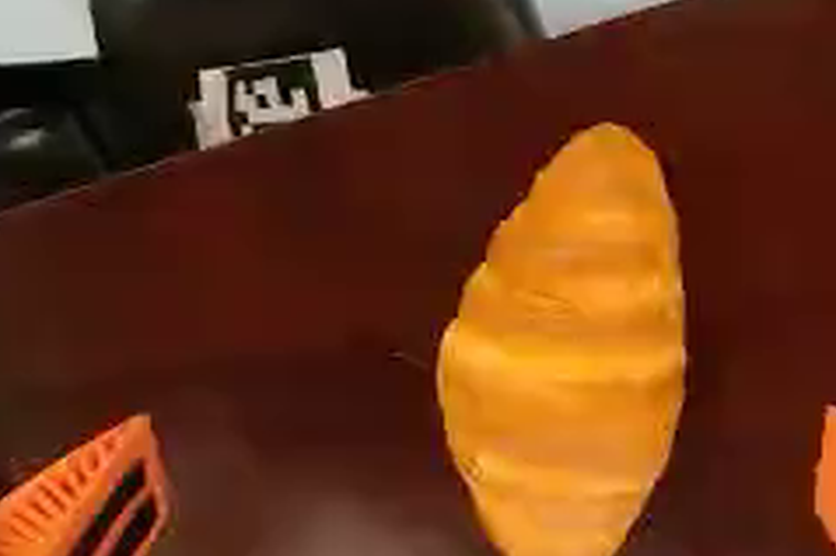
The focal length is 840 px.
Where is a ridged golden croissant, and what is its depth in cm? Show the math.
Location: (564, 340)
Opposite edges: (438, 361), (683, 361)
Size in the image = 683 - 438 = 245 px
Real size ~ 6.4 cm
Distance = focal length * real size / size in the image = 840 * 6.4 / 245 = 21.9 cm
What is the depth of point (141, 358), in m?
0.33
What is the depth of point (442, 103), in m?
0.24
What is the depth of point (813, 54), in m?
0.20
